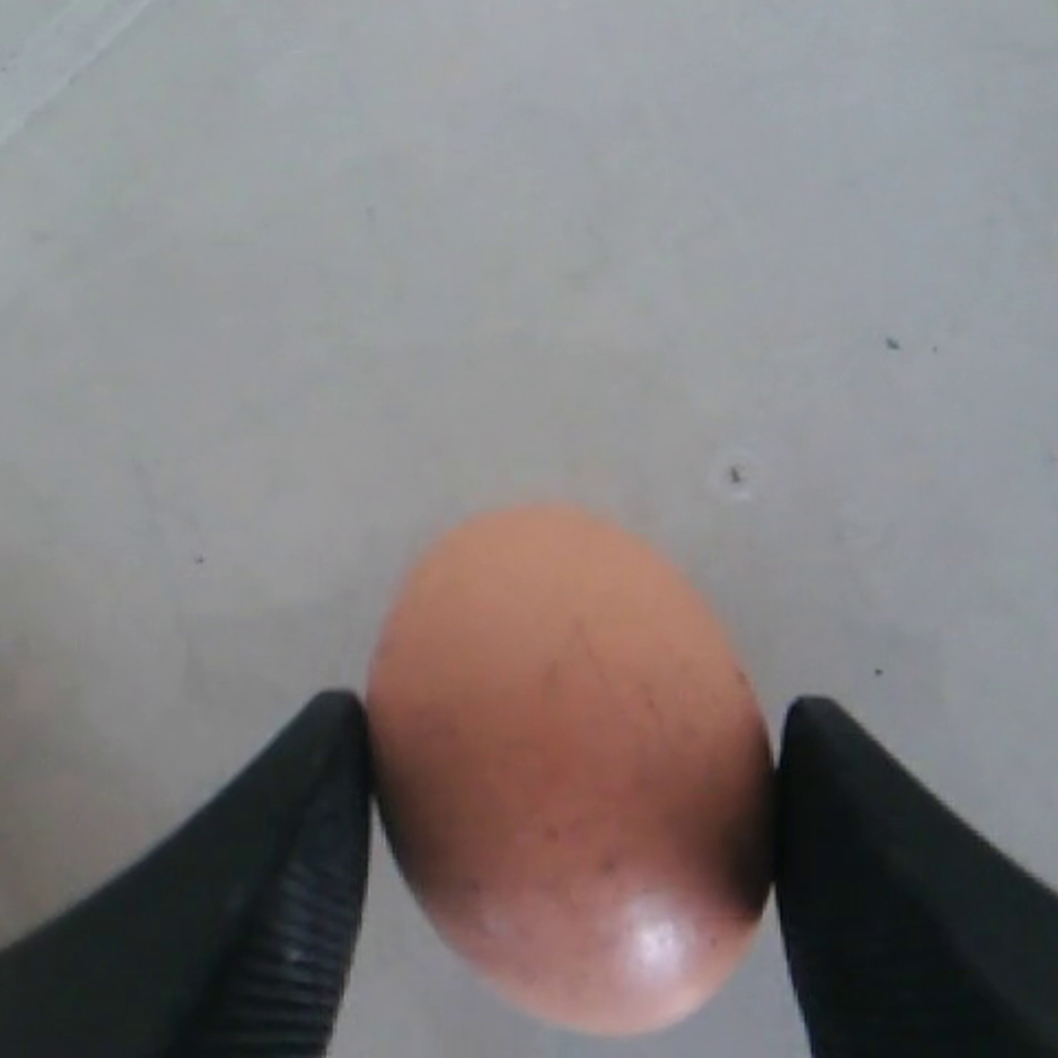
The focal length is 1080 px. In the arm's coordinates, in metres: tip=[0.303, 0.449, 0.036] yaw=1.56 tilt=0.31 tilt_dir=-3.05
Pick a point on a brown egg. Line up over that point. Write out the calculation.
Brown egg: at (567, 772)
Where the gripper would land: (575, 772)
Gap right in the image ~ -0.001 m
Gap up in the image ~ 0.004 m
Image right, in the arm's axes = (cos(yaw), sin(yaw)) = (cos(1.56), sin(1.56)) = (0.011, 1.000)
Image up, in the arm's axes = (-sin(yaw), cos(yaw)) = (-1.000, 0.011)
Move = gap right * image right + gap up * image up = -0.001 * (0.011, 1.000) + 0.004 * (-1.000, 0.011) = (-0.004, -0.001) m
New position = tip + move = (0.303, 0.449) + (-0.004, -0.001) = (0.299, 0.448) m
Distance to move = sqrt((-0.004)**2 + (-0.001)**2) = 0.004 m
Lined up to begin with (within 0.02 m)? 0.004 < 0.02, so yes
